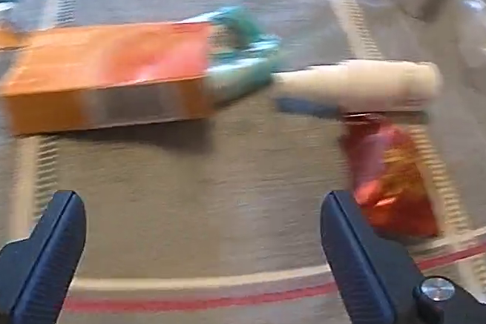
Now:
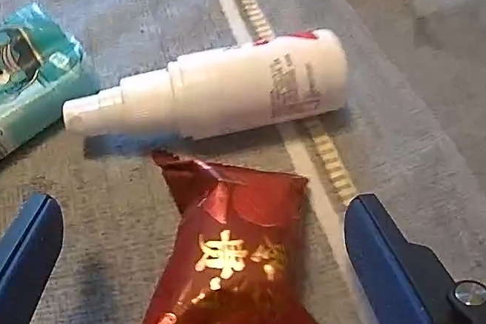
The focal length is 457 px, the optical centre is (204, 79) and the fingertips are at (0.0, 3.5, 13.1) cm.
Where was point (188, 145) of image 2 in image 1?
[343, 114]
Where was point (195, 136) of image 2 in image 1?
[349, 109]
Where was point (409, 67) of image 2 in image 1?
[462, 96]
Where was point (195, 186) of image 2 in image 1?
[368, 129]
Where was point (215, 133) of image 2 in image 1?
[361, 109]
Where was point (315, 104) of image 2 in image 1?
[417, 103]
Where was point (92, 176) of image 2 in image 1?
[288, 122]
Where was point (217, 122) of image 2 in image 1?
[363, 103]
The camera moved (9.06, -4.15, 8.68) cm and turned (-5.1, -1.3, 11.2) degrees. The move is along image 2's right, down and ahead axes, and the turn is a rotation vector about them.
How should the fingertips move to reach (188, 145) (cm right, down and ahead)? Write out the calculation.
Match in image 1: (343, 114)
Lens distortion: small
With the camera's turn undone = (343, 114) rotated by (5.1, 1.3, -11.2) degrees = (355, 45)
Parallax in x = 355 - 188 = 167 px
Pixels from centre = 355 - 204 = 151 px
Depth = (focal length * move right - pixels from centre * move ahead) / parallax = (457 * 9.06 - 151 * 8.68) / 167 = (4140.42 - 1310.68) / 167 = 2829.74 / 167 = 16.9 cm
Right of the camera = (x - centre x) * depth / focal length = (188 - 204) * 16.9 / 457 = -0.6 cm
Down from the camera = (y - centre y) * depth / focal length = (145 - 79) * 16.9 / 457 = 2.4 cm
Offset = (right, down, depth) - fingertips = (-0.6, 2.4, 16.9) - (0.0, 3.5, 13.1) = (-0.6, -1.1, 3.8) cm
Would the fingertips close on that exact spot? no
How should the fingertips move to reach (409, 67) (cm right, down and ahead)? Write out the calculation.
Match in image 1: (462, 96)
Lens distortion: too large to triangulate
Estimated depth: about 18.2 cm
Right of the camera: about 8.8 cm
Down from the camera: about -0.5 cm
Offset = (right, down, depth) - fingertips = (8.8, -0.5, 18.2) - (0.0, 3.5, 13.1) = (8.8, -4.0, 5.1) cm
Would the fingertips close on that exact spot? no
